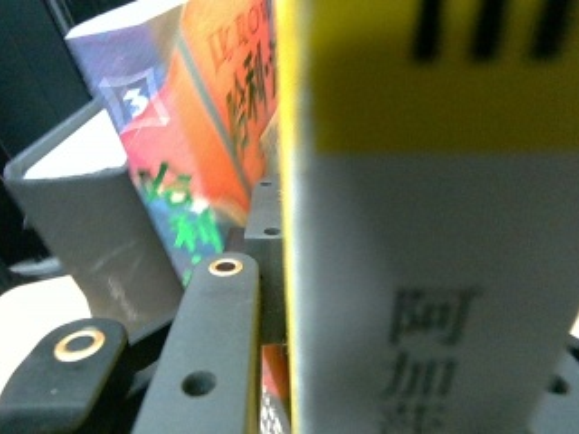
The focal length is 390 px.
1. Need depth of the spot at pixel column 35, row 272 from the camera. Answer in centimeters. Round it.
141 centimeters.
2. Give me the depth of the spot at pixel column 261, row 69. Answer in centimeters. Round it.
14 centimeters.
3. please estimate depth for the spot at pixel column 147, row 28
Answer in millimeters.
69 millimeters.
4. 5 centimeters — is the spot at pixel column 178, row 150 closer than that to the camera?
Nope.
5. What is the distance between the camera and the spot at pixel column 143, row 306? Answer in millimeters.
120 millimeters.
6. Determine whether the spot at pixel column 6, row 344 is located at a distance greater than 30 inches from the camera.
Nope.
